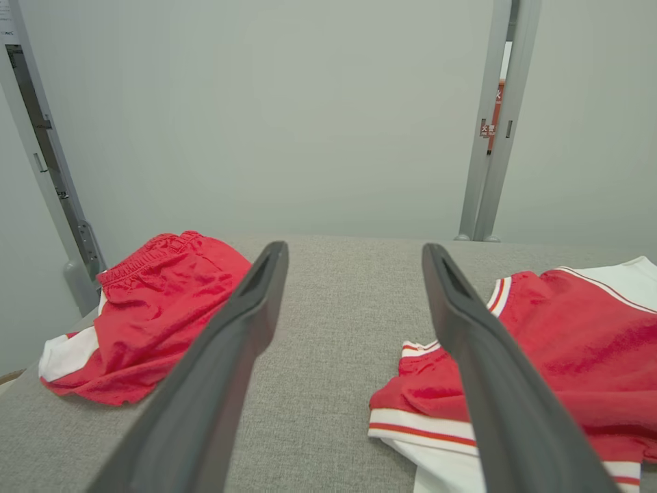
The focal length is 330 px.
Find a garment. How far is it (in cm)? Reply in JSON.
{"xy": [169, 286], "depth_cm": 33.8}
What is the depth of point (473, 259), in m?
0.418
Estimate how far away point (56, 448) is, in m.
0.214
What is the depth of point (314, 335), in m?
0.296
